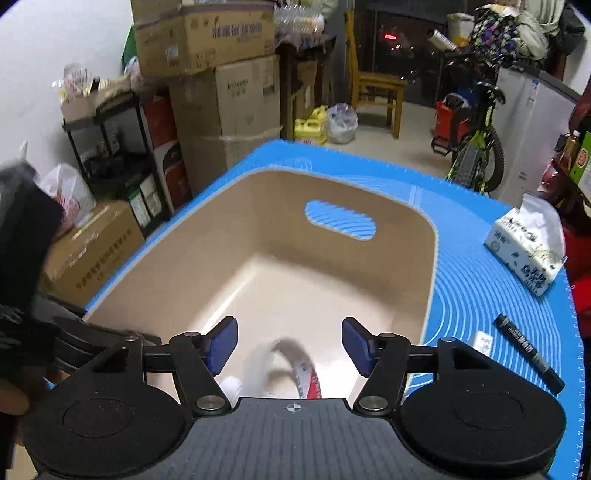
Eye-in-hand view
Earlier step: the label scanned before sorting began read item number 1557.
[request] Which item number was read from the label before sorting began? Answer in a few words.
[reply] Item number 1557
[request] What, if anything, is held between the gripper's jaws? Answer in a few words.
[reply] Nothing, the jaws are open.
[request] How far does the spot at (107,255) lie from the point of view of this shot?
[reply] About 80.1 cm from the camera.
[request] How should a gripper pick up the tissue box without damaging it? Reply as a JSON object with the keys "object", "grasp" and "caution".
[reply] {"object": "tissue box", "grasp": "hold it gently by two opposite sides", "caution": "do not crush the box or pull on the tissue sticking out of the top"}
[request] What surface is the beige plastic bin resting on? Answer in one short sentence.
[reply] It is resting on a blue mat with white line markings.
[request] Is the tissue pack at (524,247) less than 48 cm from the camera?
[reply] Yep
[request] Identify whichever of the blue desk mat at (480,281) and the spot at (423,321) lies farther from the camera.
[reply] Probably the blue desk mat at (480,281).
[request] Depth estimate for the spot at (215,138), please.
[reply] Maybe 88.2 cm.
